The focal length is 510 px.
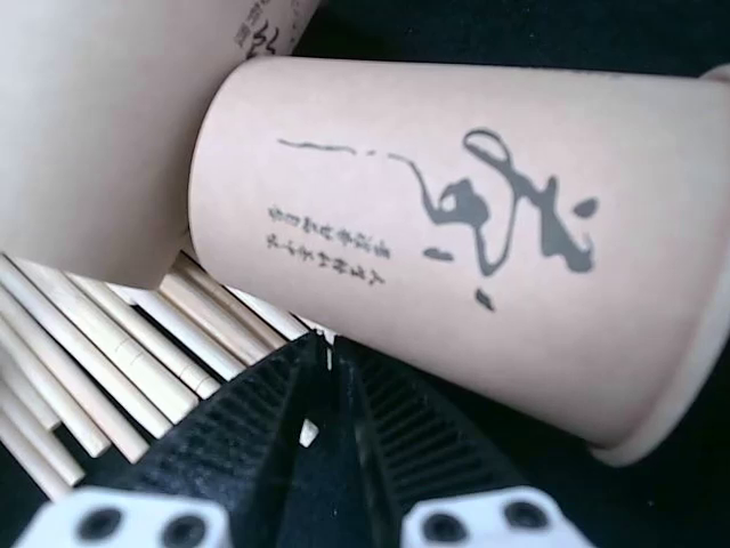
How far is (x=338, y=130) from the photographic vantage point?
10.3 centimetres

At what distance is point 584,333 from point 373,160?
49mm

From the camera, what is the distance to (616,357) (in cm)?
8.4

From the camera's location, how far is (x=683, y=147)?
0.269ft

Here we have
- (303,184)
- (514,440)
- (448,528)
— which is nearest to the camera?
(448,528)

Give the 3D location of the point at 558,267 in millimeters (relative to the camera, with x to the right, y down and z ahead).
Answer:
(29, -1, 84)

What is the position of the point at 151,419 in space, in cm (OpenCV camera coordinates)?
(-7.0, 4.5, 16.0)

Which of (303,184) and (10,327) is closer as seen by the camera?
(303,184)

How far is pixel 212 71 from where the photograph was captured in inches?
4.72

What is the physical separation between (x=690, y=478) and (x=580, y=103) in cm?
11.1

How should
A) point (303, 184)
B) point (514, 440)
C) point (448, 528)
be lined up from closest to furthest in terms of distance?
point (448, 528)
point (303, 184)
point (514, 440)

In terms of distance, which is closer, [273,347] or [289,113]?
[289,113]

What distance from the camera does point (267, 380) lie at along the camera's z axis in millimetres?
112

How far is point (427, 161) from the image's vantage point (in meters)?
0.094

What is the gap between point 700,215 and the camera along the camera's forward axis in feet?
0.257

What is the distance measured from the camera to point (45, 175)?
4.34 inches

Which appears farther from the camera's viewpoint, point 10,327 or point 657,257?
point 10,327

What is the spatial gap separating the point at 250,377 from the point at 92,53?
0.074m

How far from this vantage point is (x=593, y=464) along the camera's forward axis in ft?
0.471

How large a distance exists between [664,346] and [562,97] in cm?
4.6

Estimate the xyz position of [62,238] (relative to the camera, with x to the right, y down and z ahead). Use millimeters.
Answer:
(-72, -8, 118)

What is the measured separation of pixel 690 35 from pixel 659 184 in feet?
0.351

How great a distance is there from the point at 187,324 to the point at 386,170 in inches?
3.74
